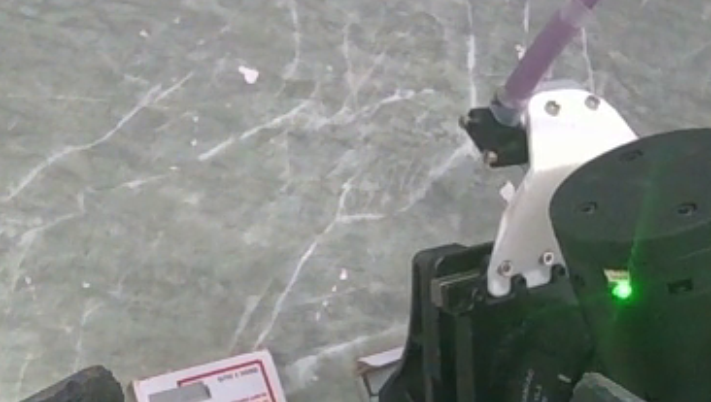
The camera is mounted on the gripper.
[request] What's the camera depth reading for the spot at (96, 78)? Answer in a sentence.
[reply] The camera is separated from the spot at (96, 78) by 47.3 centimeters.
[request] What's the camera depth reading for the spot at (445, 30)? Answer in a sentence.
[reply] The camera is separated from the spot at (445, 30) by 59.1 centimeters.
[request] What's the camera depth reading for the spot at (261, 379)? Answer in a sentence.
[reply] The camera is separated from the spot at (261, 379) by 40.5 centimeters.
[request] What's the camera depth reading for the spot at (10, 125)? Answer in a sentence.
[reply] The camera is separated from the spot at (10, 125) by 44.1 centimeters.
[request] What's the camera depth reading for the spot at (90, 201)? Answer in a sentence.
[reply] The camera is separated from the spot at (90, 201) by 43.7 centimeters.
